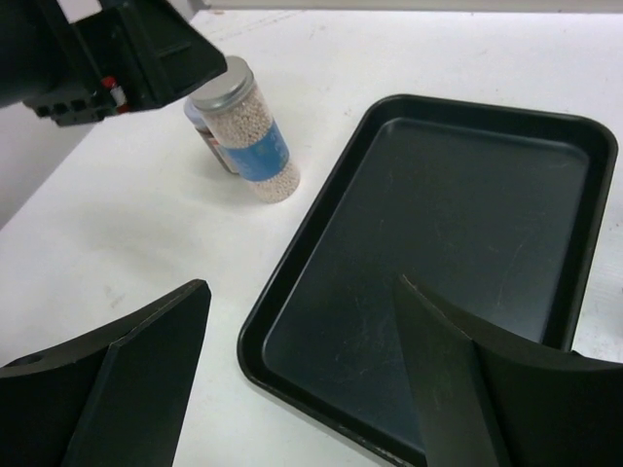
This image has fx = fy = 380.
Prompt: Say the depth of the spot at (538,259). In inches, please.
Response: Somewhere near 12.7 in.

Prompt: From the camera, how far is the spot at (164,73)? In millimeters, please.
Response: It's roughly 203 mm from the lens.

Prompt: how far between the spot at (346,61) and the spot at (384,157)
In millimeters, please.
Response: It's about 189 mm.

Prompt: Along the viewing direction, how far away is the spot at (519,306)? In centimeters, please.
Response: Around 30.8 cm.

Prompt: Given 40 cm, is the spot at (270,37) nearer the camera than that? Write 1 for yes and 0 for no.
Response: 0

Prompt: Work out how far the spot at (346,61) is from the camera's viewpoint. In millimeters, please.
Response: Estimated at 527 mm.

